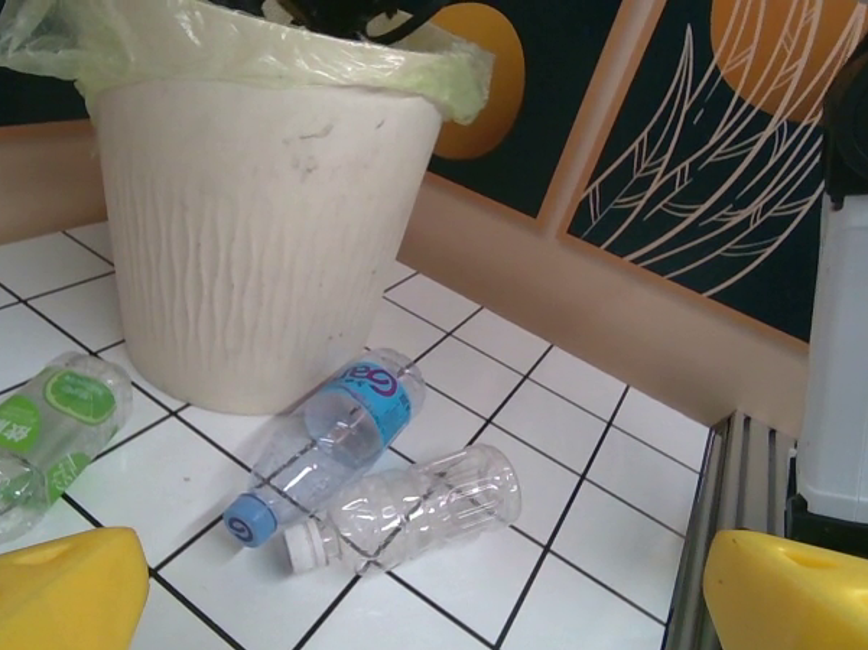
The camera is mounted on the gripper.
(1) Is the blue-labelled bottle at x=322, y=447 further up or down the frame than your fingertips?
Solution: The blue-labelled bottle at x=322, y=447 is further up in the frame.
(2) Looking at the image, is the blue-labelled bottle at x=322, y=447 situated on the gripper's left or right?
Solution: Left.
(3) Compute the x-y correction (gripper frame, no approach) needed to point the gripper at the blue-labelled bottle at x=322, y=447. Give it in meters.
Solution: Move the gripper 0.073 meters left and 0.179 meters down.
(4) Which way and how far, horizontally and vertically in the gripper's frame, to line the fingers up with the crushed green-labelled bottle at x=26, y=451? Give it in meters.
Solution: Shift 0.235 meters left and 0.131 meters down.
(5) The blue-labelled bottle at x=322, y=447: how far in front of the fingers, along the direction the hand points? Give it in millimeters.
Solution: I'd say 276 millimeters.
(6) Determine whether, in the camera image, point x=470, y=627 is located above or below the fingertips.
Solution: Point x=470, y=627 appears below the fingertips in the camera image.
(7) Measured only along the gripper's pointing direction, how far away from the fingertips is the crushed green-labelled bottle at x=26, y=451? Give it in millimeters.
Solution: 204 millimeters ahead.
